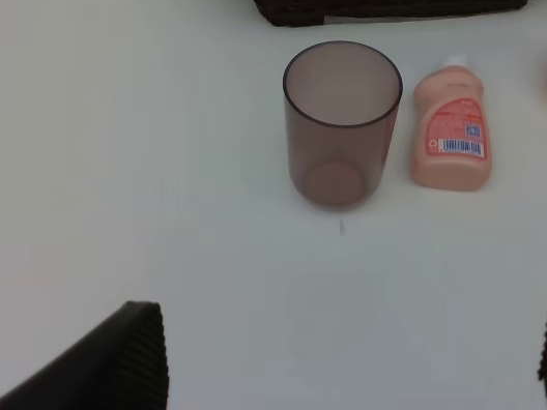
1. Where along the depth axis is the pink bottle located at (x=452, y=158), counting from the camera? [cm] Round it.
About 41 cm from the camera.
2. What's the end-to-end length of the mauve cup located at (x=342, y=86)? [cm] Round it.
About 11 cm, I think.
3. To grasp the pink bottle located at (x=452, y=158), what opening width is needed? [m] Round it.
Just about 0.05 m.
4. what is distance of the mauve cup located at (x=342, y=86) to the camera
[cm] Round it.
The depth is 38 cm.
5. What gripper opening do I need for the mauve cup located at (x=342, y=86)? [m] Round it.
Probably around 0.06 m.
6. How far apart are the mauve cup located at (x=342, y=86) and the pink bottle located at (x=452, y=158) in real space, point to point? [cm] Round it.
Somewhere around 9 cm.
